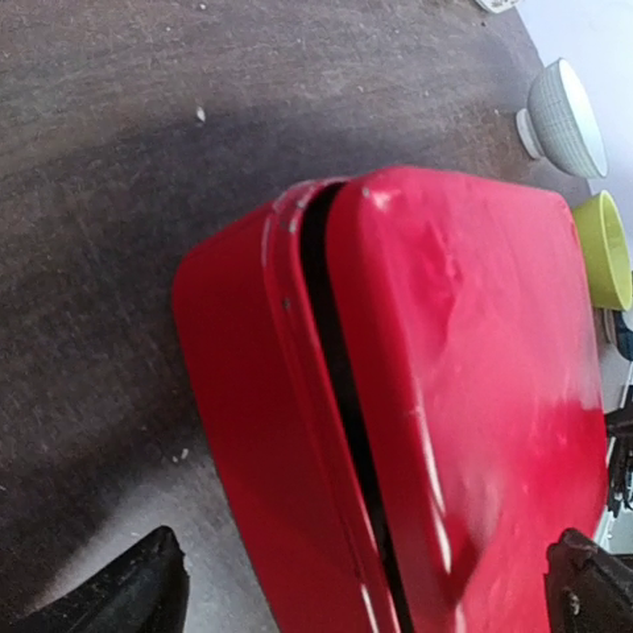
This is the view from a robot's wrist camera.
**what sideways direction should the lid move in to be centred in the image horizontally?
(A) right (B) left**
(B)

**So, the green bowl near x=604, y=247 or the red box near x=387, y=329, which would you say is farther from the gripper's fingertips?
(A) the red box (B) the green bowl**
(B)

**If the robot picked up the green bowl near x=604, y=247 and carried it to the lid, would that object end up farther from the camera or closer to it than where it started?
(A) closer (B) farther**
(A)

